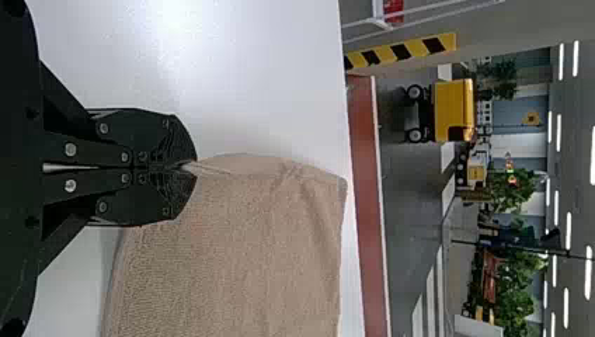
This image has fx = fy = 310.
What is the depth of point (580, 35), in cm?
178.5
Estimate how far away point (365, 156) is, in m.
2.75
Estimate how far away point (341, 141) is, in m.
0.48
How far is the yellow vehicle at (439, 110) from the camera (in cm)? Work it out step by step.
Physical span ≈ 70.5 cm
Edges: (438, 83), (441, 142)
Span in pixels = √((441 - 438)² + (142 - 83)²) = 59 px
Depth = focal length · physical span / span in pixels = 310 · 70.5 / 59 = 370.4 cm
